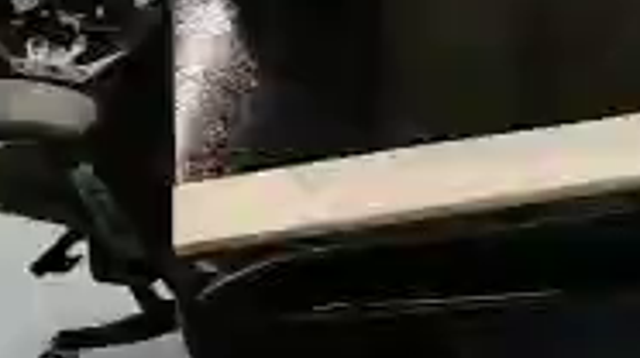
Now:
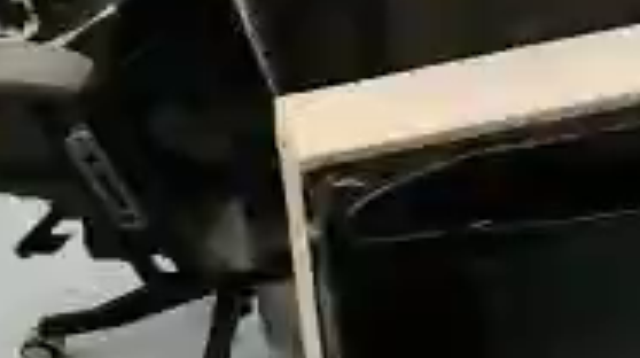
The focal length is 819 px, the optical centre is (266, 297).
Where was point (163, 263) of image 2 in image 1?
[161, 290]
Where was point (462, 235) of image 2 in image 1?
[304, 321]
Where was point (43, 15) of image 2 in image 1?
[90, 35]
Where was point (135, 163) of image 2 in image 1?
[135, 197]
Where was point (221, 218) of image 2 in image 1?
hidden
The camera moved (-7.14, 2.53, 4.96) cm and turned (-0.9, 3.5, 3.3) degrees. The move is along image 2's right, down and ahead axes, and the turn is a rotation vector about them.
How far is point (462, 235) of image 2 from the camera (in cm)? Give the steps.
In image 1: (304, 321)
Lens distortion: small
Without the rotation = (304, 321) rotated by (0.9, -3.5, -3.3) degrees = (255, 307)
Parallax in x = 255 - 462 = -207 px
Pixels from centre = 255 - 266 = -11 px
Depth = (focal length * move right - pixels from centre * move ahead) / parallax = (819 * (-7.14) - (-11) * 4.96) / (-207) = (-5847.66 - (-54.56)) / (-207) = -5793.1 / (-207) = 28.0 cm
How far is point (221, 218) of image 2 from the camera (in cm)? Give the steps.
In image 1: hidden, so can't triangulate
Depth by eye ≈ 89.0 cm
